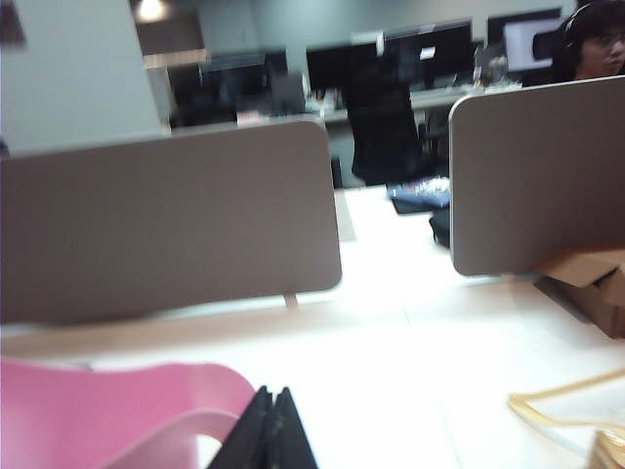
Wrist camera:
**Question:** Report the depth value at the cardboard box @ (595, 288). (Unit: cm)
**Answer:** 66.8 centimetres

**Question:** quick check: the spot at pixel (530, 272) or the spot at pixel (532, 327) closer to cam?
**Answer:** The spot at pixel (532, 327)

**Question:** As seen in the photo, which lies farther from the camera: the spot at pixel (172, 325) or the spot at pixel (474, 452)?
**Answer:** The spot at pixel (172, 325)

